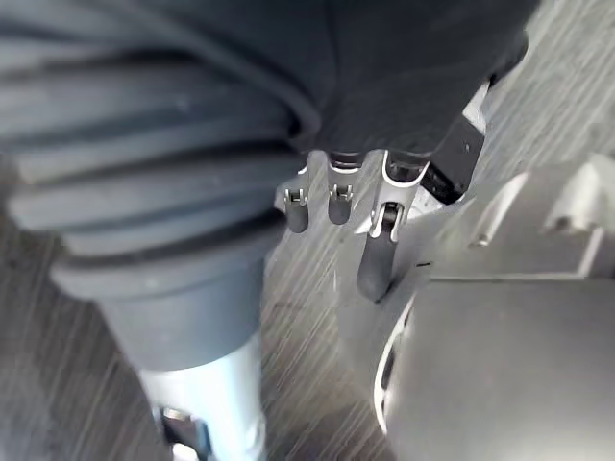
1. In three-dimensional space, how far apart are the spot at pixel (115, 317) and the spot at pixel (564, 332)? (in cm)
9.8 centimeters
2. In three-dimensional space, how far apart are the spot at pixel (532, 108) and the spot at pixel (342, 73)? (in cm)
67.9 centimeters
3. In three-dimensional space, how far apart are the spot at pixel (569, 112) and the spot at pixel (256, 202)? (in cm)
73.7 centimeters
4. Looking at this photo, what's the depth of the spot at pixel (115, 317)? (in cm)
6.6 centimeters
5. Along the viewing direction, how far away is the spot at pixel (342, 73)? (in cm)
6.1 centimeters
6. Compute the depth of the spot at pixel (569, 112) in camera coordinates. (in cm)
53.5 centimeters
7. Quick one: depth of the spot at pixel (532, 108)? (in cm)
54.0 centimeters
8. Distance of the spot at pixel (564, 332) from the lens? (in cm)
6.1 centimeters
